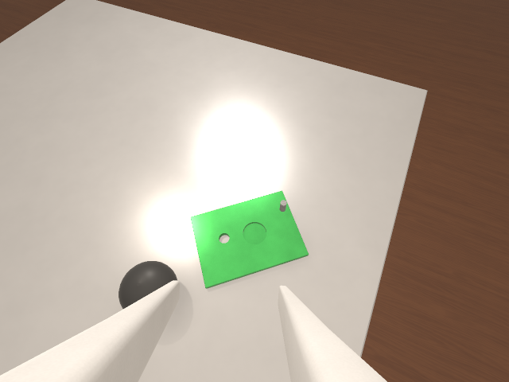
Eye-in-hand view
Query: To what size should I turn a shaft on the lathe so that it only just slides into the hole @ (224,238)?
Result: 1.5 centimetres
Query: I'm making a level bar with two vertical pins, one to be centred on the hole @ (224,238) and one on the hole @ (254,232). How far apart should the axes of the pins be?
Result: 4.4 centimetres
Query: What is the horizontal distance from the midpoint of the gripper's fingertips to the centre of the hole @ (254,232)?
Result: 10.8 centimetres
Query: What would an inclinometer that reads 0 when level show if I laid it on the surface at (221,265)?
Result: 0°
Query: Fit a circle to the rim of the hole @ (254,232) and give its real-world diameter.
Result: 3.4 centimetres
